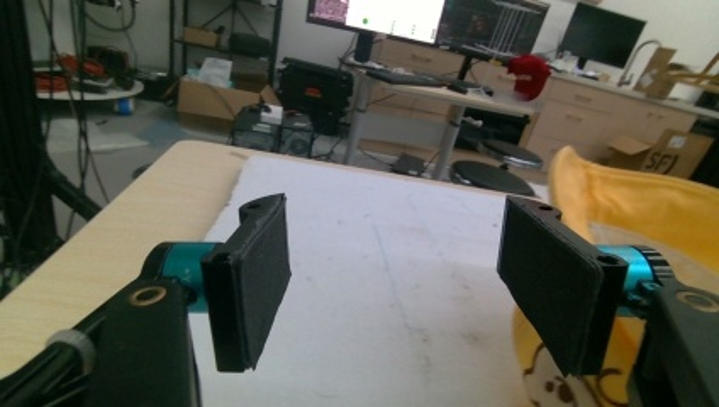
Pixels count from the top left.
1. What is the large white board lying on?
A light wooden table
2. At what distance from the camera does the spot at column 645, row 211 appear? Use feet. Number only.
0.7
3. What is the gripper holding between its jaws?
Nothing
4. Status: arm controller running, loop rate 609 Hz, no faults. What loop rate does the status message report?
609 Hz
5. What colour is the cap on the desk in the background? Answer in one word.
Red
